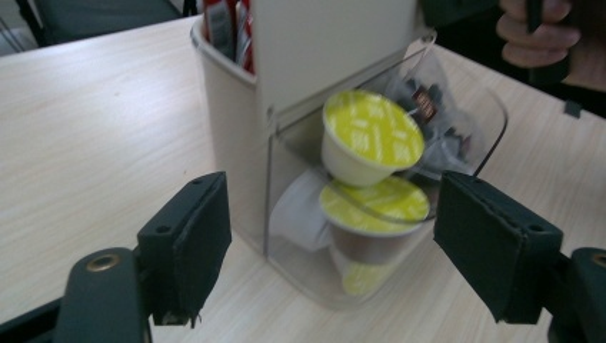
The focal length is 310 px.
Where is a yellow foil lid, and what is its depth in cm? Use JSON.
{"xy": [369, 125], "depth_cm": 15.6}
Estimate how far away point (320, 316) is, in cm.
20.0
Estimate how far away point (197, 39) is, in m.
0.147
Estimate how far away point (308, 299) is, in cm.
20.6
